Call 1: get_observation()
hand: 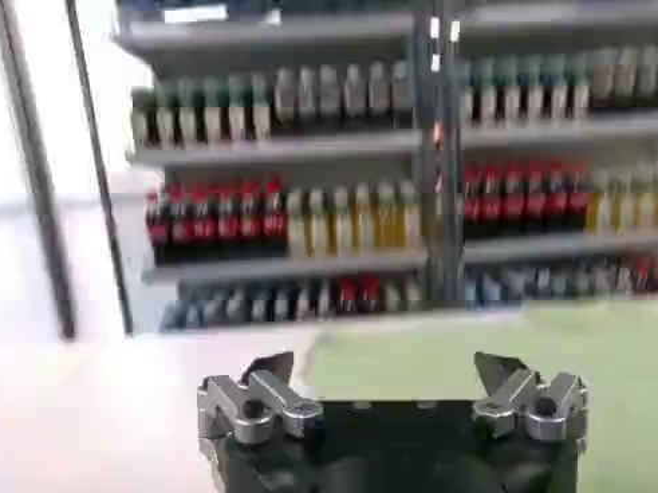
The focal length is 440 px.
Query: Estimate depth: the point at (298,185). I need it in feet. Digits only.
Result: 4.3
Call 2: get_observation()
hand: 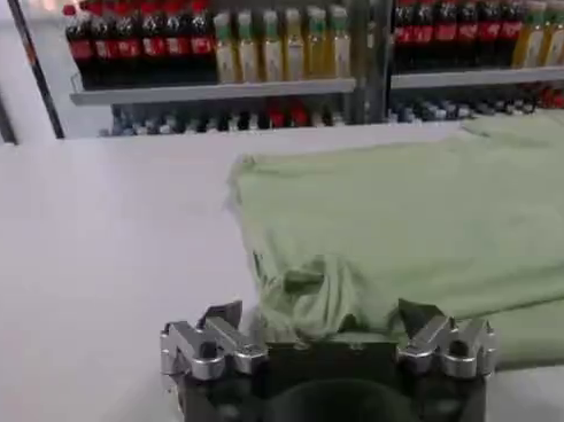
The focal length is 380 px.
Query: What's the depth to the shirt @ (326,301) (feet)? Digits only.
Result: 0.8
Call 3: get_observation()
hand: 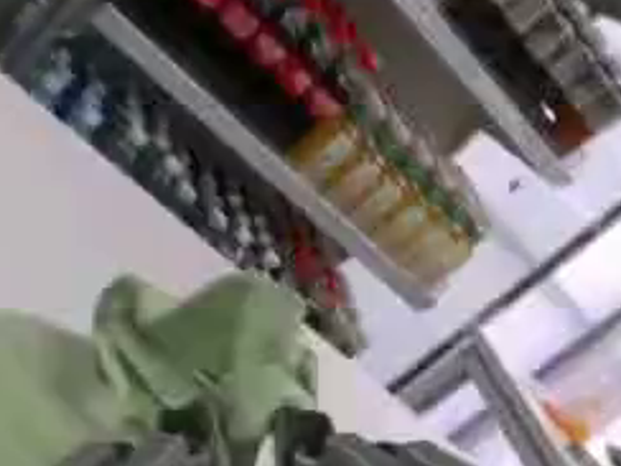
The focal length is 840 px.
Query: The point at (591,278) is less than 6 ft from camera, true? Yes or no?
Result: no
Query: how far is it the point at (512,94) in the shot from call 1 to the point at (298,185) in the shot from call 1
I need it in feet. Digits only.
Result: 2.1
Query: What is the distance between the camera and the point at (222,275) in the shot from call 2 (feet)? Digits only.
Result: 0.9
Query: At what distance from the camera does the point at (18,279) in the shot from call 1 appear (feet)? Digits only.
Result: 6.7
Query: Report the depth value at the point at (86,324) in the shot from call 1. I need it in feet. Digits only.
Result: 6.9
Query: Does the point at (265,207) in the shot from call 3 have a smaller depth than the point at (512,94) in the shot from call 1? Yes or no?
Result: no
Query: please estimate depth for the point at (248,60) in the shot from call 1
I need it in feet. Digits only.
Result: 4.2
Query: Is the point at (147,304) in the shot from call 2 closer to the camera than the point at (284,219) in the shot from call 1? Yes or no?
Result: yes
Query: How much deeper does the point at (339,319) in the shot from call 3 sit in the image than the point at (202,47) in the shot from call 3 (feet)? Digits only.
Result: 1.1
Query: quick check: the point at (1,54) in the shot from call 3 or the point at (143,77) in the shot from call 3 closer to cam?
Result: point at (1,54) in the shot from call 3
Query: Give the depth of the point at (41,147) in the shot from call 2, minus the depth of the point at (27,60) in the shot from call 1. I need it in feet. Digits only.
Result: -4.3
